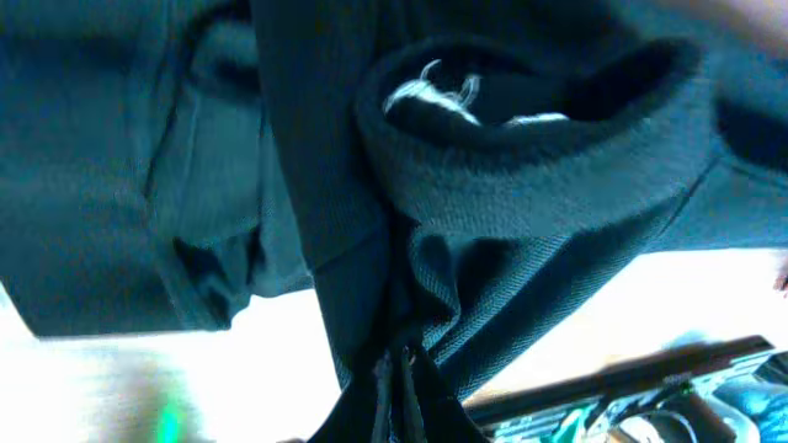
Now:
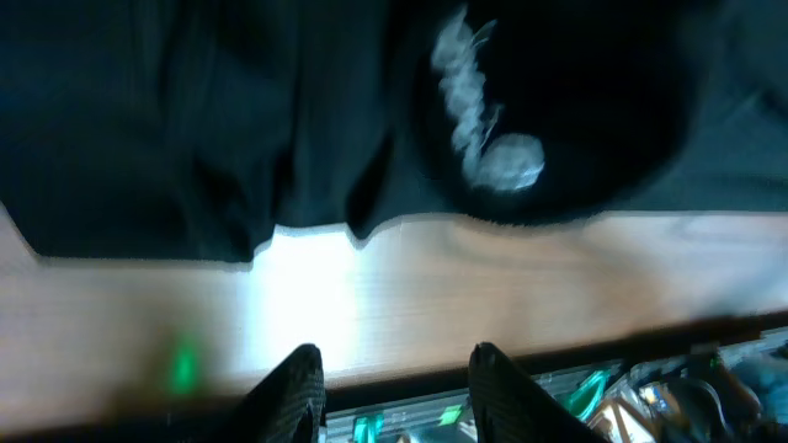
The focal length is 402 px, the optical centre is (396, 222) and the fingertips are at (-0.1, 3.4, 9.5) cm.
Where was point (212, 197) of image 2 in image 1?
[190, 274]
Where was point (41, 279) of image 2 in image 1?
[37, 352]
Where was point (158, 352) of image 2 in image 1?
[144, 413]
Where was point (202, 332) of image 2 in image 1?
[185, 393]
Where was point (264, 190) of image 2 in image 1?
[240, 264]
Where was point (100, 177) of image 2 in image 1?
[94, 257]
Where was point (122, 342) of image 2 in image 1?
[109, 406]
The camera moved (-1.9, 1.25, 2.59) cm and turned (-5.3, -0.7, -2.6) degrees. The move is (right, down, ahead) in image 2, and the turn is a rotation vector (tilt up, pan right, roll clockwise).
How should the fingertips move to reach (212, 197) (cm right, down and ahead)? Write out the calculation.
In image 1: (190, 274)
Lens distortion: small
Without the rotation = (190, 274) rotated by (5.3, 0.7, 2.6) degrees = (196, 227)
Parallax in y = 227 - 197 = 30 px
Pixels from centre = 227 - 222 = 5 px
Depth = (focal length · move down - pixels from centre · move ahead) / parallax = (402 · 1.25 - 5 · 2.59) / 30 = (502.5 - 12.95) / 30 = 489.55 / 30 = 16.3 cm
Right of the camera = (x - centre x) · depth / focal length = (212 - 396) · 16.3 / 402 = -7.5 cm
Down from the camera = (y - centre y) · depth / focal length = (197 - 222) · 16.3 / 402 = -1.0 cm
Offset = (right, down, depth) - fingertips = (-7.5, -1.0, 16.3) - (-0.1, 3.4, 9.5) = (-7.4, -4.4, 6.8) cm
Between the fingers? no
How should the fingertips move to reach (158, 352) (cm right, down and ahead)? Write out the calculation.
In image 1: (144, 413)
Lens distortion: small
Without the rotation = (144, 413) rotated by (5.3, 0.7, 2.6) degrees = (153, 357)
Parallax in x = 153 - 158 = -5 px, too small to triangulate
Depth ≈ 22.2 cm
Right of the camera ≈ -13.4 cm
Down from the camera ≈ 7.3 cm
Offset = (right, down, depth) - fingertips = (-13.4, 7.3, 22.2) - (-0.1, 3.4, 9.5) = (-13.3, 3.9, 12.7) cm
Between the fingers? no
